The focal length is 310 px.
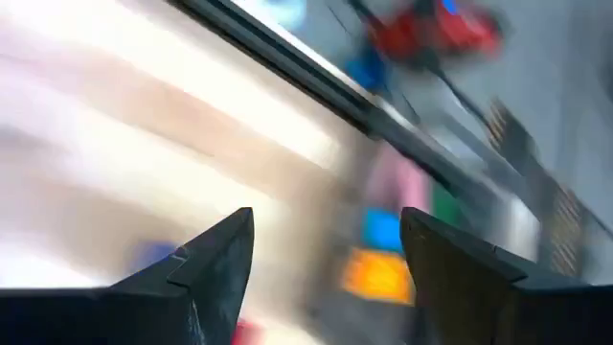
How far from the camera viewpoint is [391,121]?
0.281 meters

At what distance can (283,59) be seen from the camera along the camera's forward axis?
0.809ft

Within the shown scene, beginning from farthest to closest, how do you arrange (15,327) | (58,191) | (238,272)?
(58,191)
(238,272)
(15,327)

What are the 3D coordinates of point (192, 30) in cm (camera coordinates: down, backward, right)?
(-10.4, -23.1, -8.4)

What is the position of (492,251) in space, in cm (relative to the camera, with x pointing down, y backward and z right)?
(1.9, -7.3, 4.4)

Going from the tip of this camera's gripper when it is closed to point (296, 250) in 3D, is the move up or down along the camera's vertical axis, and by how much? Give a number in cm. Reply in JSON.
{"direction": "down", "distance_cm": 4.6}

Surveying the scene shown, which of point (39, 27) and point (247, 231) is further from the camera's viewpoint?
point (39, 27)

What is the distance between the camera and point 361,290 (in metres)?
0.250

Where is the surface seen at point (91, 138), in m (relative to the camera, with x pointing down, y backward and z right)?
(-0.020, -0.192, -0.133)

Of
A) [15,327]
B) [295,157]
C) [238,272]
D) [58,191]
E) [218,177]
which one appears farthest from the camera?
[295,157]

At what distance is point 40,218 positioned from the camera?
17.6 cm

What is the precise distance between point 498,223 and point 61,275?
0.402 meters

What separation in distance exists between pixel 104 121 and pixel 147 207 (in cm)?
6.1

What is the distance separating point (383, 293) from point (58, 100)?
0.267 m

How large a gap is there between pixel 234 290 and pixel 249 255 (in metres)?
0.015

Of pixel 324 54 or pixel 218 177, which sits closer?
pixel 218 177

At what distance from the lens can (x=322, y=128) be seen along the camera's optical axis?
27.7cm

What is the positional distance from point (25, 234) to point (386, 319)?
0.259 m

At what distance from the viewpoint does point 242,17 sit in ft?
0.761

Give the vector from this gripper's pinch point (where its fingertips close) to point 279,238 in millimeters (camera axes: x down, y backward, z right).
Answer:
(35, -136, -31)

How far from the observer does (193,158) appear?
0.725 feet

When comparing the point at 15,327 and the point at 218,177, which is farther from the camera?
the point at 218,177

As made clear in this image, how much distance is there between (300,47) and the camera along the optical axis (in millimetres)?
257

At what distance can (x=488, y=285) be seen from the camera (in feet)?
0.212

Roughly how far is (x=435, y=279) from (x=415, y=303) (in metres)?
0.223

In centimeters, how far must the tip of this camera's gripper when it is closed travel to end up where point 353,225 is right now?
13.8

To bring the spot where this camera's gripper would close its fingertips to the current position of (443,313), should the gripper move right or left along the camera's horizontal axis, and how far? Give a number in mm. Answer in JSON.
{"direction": "right", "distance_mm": 26}
